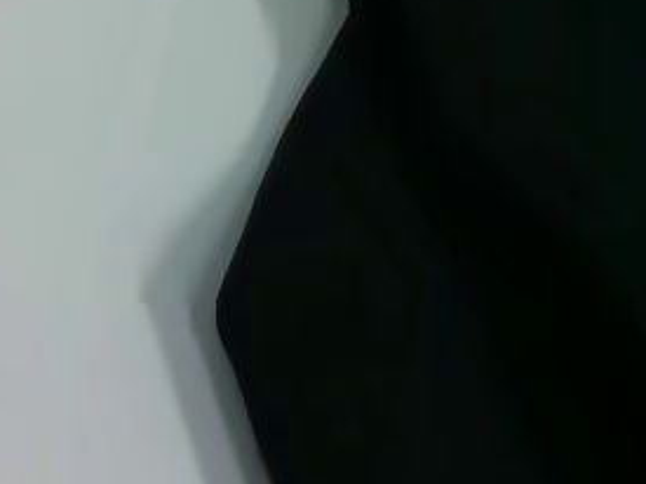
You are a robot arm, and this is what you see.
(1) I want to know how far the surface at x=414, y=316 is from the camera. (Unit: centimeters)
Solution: 25.0 cm.
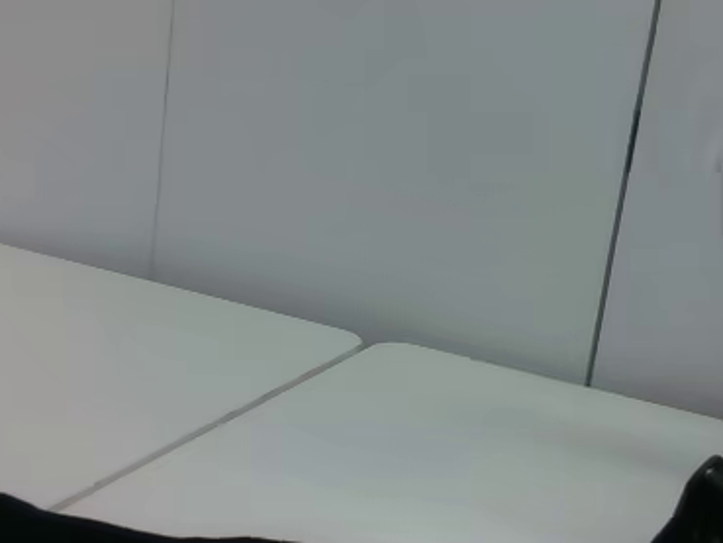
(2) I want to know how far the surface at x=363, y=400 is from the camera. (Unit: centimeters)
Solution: 78.9 cm.
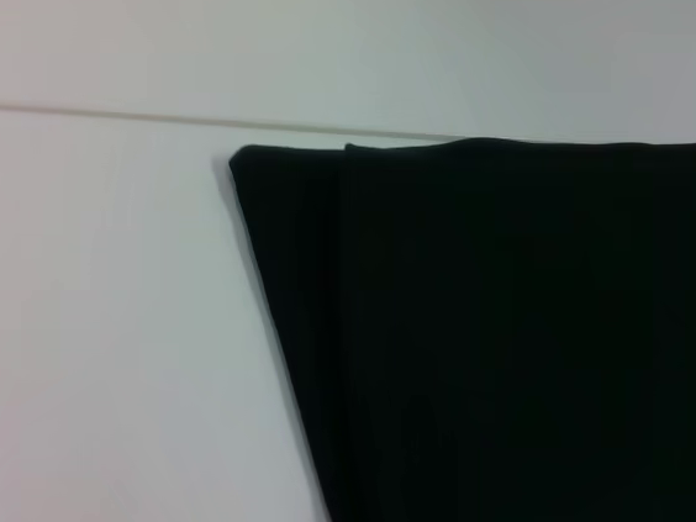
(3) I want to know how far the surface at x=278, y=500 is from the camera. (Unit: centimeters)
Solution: 22.2 cm.
